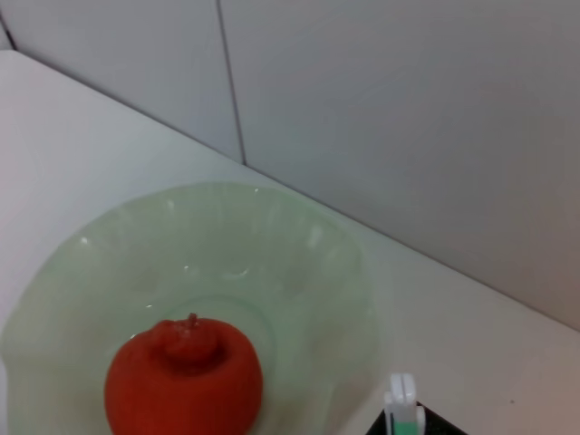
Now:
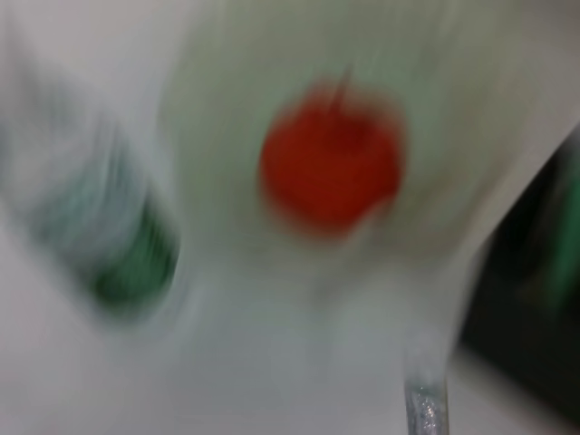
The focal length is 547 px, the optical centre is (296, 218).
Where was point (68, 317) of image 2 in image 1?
out of view
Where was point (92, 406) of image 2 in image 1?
out of view
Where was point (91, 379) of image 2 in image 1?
out of view
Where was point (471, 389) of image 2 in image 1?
out of view
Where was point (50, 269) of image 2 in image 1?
out of view
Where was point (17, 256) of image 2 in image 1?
out of view
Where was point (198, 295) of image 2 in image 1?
out of view
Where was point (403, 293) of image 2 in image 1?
out of view
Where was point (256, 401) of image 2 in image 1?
out of view
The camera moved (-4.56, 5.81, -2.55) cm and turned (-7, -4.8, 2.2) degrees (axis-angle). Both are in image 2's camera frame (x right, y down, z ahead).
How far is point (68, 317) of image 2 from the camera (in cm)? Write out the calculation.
Same point in image 1: out of view, so can't triangulate
Estimated depth ≈ 38.3 cm
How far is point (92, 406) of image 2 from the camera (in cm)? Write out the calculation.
Same point in image 1: out of view, so can't triangulate
Estimated depth ≈ 34.6 cm
